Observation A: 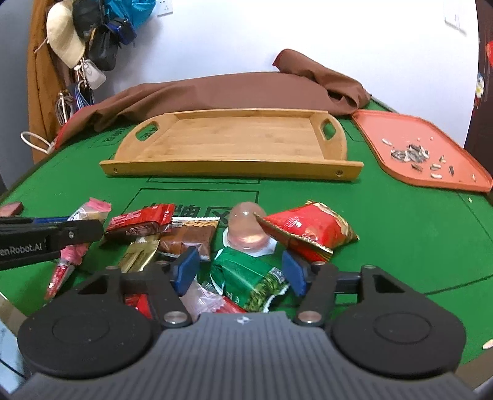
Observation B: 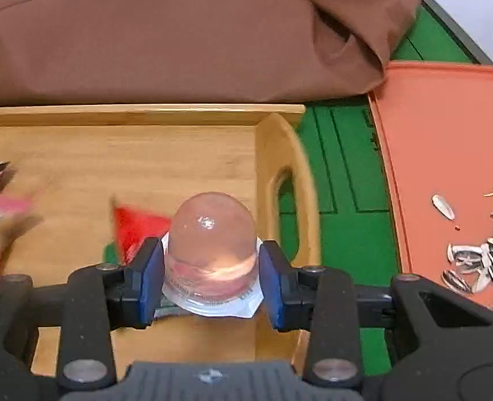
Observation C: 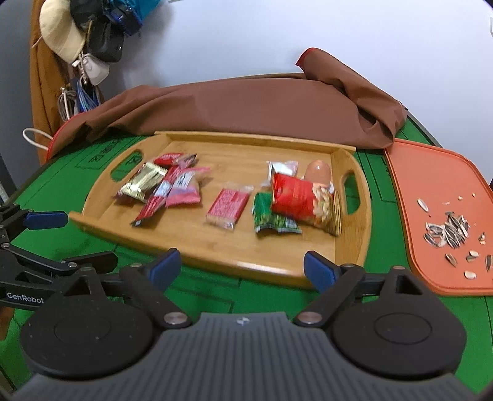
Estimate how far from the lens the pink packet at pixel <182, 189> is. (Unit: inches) 11
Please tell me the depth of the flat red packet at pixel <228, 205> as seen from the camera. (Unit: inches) 11
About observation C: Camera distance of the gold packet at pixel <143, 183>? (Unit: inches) 12
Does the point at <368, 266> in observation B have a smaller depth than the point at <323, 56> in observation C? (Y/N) Y
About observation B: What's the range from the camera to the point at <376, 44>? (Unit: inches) 16
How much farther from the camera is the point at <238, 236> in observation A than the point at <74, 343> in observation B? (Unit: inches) 5
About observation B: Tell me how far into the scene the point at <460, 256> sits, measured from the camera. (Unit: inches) 11
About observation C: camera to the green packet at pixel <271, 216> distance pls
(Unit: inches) 9
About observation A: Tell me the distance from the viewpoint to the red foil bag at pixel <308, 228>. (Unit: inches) 6
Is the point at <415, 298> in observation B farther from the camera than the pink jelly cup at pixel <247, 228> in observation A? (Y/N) N
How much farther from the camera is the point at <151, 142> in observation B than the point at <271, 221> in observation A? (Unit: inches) 8
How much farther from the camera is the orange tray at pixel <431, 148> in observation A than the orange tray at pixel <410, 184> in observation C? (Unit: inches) 2
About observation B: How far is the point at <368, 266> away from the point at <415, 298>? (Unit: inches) 8
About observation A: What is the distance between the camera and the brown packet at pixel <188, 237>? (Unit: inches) 7
